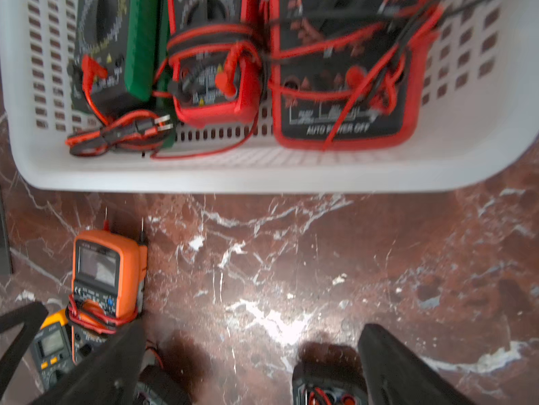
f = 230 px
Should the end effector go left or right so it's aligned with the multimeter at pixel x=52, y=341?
left

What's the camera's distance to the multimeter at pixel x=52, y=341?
315 mm

